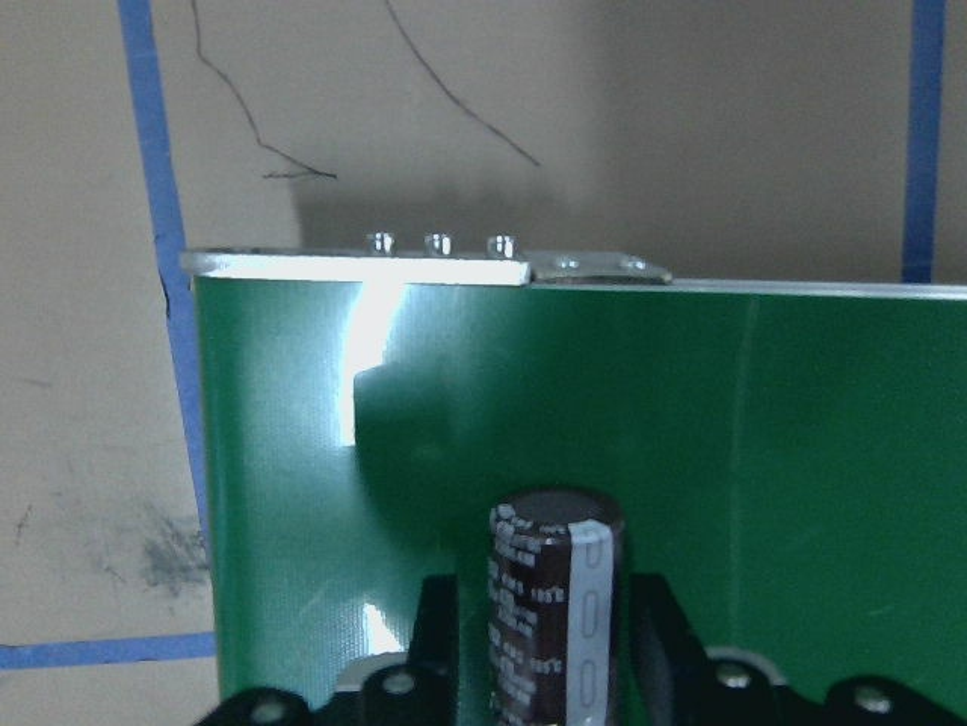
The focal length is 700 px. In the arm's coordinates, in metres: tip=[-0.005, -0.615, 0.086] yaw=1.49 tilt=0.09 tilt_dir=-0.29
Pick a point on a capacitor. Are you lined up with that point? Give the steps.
Capacitor: pixel (555, 555)
Where the gripper would land: (541, 616)
Offset right in the image ~ 0.001 m
Offset up in the image ~ 0.021 m
Image right, in the arm's axes = (cos(yaw), sin(yaw)) = (cos(1.49), sin(1.49)) = (0.081, 0.997)
Image up, in the arm's axes = (-sin(yaw), cos(yaw)) = (-0.997, 0.081)
Move = offset right * image right + offset up * image up = 0.001 * (0.081, 0.997) + 0.021 * (-0.997, 0.081) = (-0.021, 0.003) m
Target = tip + move = (-0.005, -0.615) + (-0.021, 0.003) = (-0.026, -0.612) m
Length of the move = sqrt((-0.021)**2 + 0.003**2) = 0.021 m
Lined up (within 0.02 m)? 0.021 >= 0.02, so no
